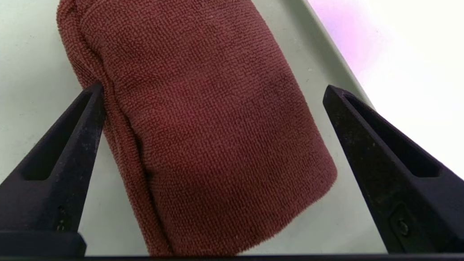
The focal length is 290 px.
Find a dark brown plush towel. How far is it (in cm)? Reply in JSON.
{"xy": [225, 163], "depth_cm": 10.1}
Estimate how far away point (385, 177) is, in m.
0.082
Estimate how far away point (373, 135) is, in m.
0.088
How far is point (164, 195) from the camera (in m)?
0.106
